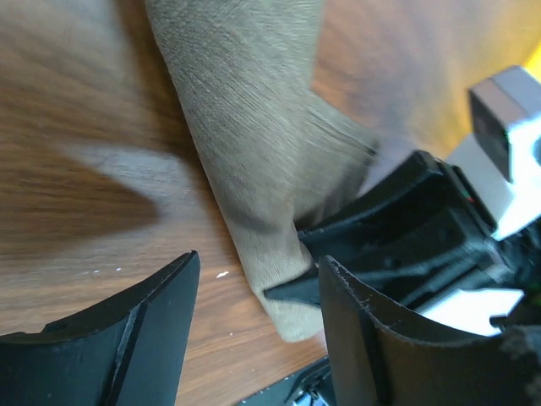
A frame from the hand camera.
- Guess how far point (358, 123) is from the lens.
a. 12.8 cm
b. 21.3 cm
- b
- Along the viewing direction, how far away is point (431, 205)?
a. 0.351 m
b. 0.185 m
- b
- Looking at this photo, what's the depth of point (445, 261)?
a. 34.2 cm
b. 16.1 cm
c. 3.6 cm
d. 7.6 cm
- b
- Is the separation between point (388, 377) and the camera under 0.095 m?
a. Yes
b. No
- a
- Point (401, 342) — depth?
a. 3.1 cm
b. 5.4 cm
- b
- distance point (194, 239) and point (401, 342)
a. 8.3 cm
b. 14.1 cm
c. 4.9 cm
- b
